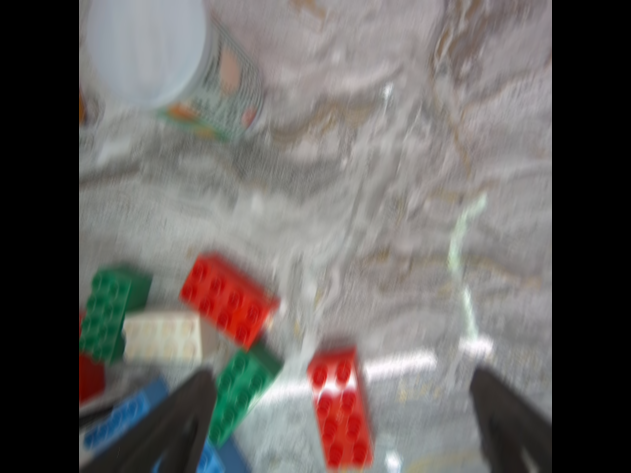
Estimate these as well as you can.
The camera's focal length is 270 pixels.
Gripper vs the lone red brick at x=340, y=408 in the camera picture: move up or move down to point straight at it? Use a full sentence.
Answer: In the camera picture, the jaws need to travel toward the lone red brick at x=340, y=408 by going down.
